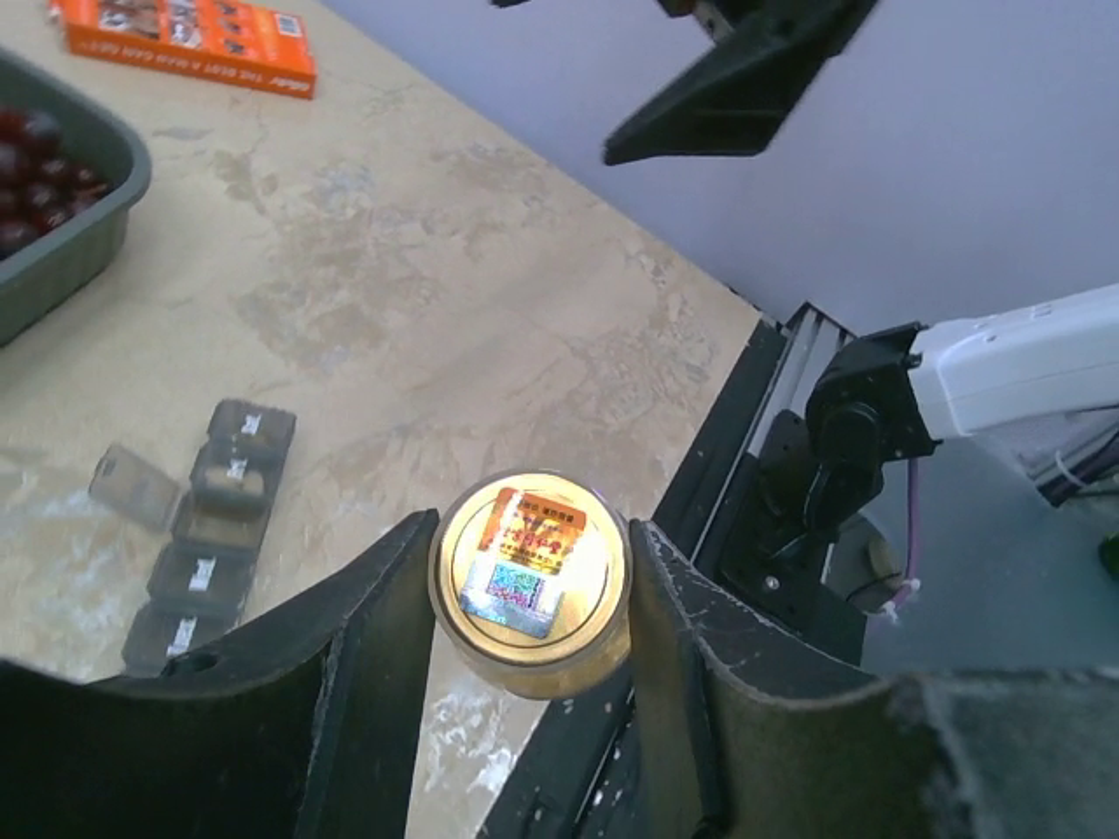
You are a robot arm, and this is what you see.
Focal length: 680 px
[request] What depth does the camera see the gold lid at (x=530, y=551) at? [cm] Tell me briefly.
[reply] The estimated depth of the gold lid at (x=530, y=551) from the camera is 13.0 cm.
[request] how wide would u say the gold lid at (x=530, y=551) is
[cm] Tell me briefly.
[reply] The width of the gold lid at (x=530, y=551) is 3.8 cm.
